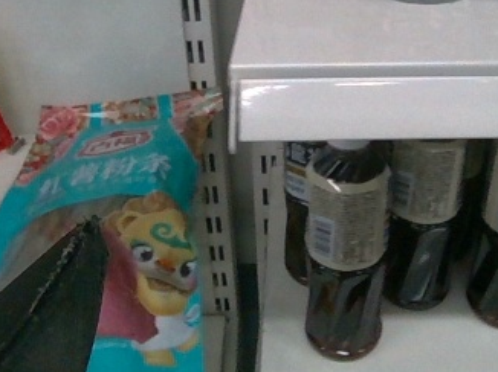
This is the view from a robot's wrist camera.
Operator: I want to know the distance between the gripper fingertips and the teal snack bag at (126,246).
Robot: 40.4 cm
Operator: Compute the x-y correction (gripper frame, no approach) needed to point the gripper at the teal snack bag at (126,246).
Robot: 13.9 cm left, then 26.0 cm down
